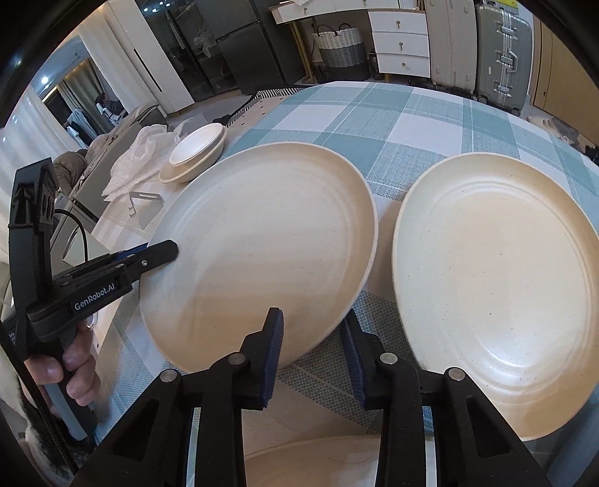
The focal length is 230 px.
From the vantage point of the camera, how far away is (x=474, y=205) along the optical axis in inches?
5.01

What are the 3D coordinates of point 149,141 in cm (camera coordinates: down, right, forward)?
(-33.6, -46.1, 47.0)

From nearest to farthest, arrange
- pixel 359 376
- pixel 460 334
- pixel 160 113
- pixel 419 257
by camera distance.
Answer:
pixel 359 376 → pixel 460 334 → pixel 419 257 → pixel 160 113

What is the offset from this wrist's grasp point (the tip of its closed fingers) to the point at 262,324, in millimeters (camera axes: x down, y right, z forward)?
(3, -31, 5)

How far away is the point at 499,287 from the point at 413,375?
8.8 centimetres

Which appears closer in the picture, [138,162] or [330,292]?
[330,292]

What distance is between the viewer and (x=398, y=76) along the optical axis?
1.103 metres

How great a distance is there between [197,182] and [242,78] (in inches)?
78.50

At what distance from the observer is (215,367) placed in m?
0.070

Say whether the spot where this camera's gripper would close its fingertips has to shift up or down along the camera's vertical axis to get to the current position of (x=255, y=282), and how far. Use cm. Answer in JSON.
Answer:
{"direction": "up", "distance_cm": 2.1}

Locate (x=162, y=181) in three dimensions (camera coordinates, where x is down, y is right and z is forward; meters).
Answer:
(-0.162, -0.310, 0.385)

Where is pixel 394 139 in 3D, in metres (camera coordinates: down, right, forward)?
(-0.111, 0.078, 0.182)

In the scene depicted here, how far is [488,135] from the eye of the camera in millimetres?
161

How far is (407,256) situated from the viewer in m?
0.121

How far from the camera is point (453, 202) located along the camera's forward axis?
0.133 metres

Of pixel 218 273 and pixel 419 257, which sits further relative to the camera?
pixel 218 273

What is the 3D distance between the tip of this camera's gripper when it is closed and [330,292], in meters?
0.021

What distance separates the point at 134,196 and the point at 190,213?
0.338 meters

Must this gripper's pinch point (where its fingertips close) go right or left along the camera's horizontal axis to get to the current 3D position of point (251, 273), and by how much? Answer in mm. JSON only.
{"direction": "left", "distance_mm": 42}

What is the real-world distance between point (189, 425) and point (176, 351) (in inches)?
3.59

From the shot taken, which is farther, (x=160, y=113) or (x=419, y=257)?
(x=160, y=113)

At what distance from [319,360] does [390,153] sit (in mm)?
169

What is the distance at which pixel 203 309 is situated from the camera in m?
0.153

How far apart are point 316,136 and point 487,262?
7.49 inches

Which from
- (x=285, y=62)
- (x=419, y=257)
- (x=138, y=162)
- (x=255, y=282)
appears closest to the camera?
(x=419, y=257)

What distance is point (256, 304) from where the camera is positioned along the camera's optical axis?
0.470ft

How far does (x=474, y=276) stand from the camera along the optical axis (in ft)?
0.356
